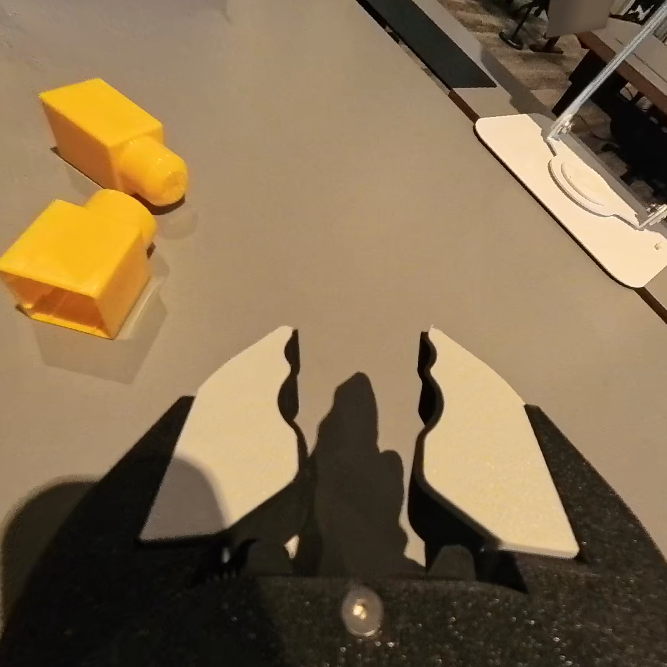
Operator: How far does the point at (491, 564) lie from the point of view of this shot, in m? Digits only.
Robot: 0.059
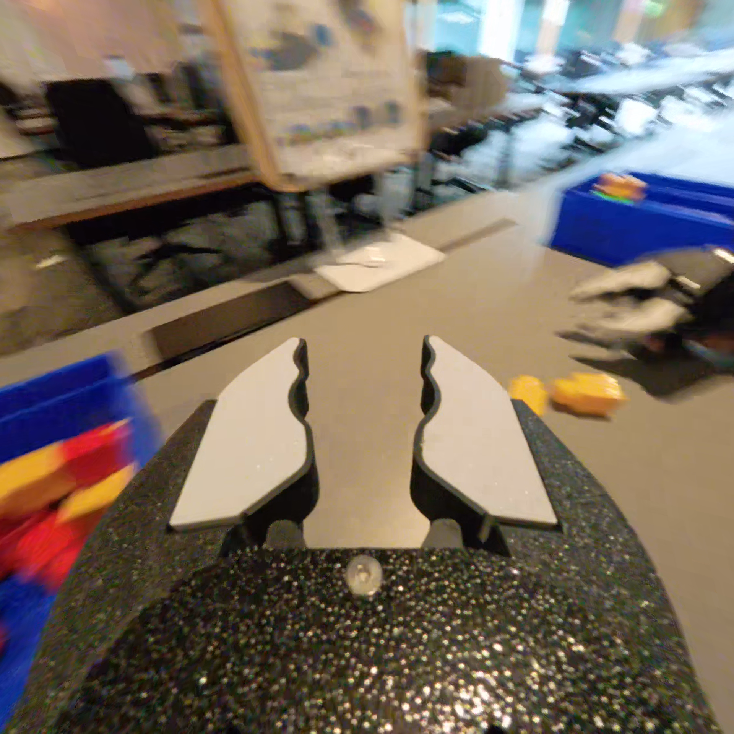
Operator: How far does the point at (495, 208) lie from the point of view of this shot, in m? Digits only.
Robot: 0.788
